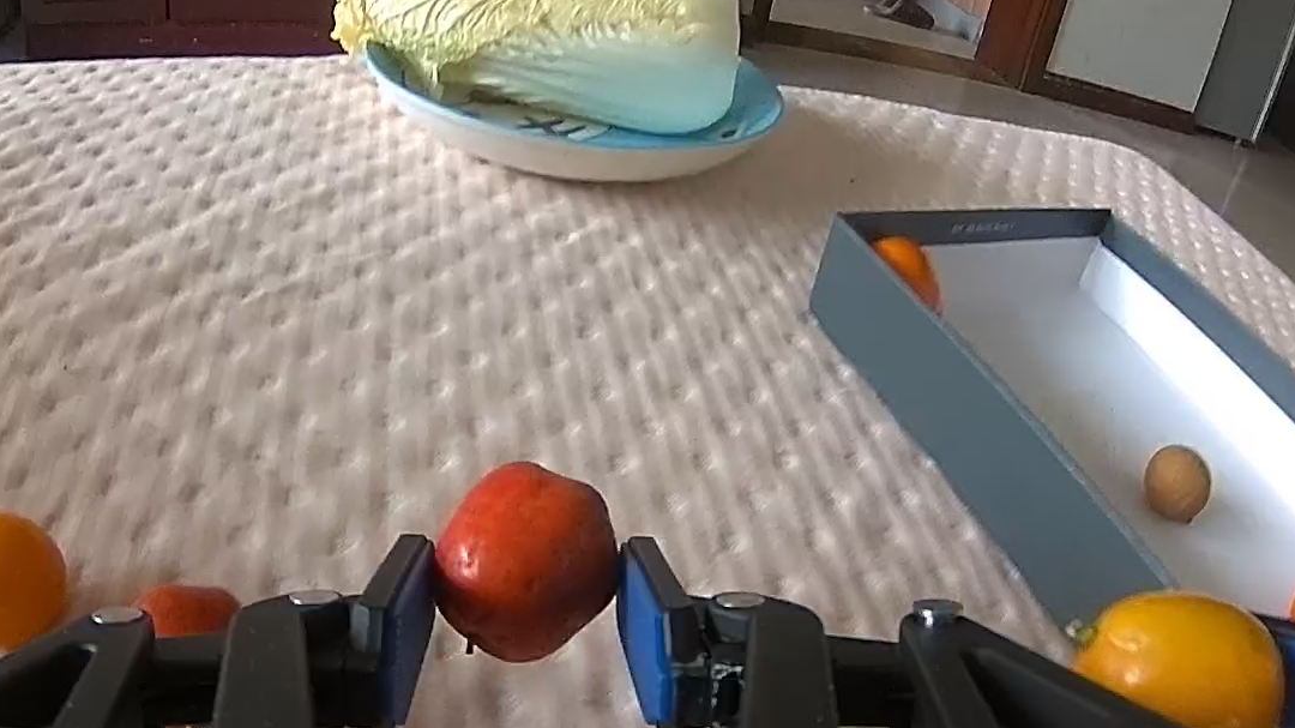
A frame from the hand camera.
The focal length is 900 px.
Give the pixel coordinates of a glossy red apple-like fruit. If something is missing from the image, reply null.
(528, 594)

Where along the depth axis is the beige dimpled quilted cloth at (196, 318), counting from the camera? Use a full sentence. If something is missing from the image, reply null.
The depth of the beige dimpled quilted cloth at (196, 318) is 10.8 inches.

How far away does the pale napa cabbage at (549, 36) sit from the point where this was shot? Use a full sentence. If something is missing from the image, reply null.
Measured from the camera, the pale napa cabbage at (549, 36) is 14.8 inches away.

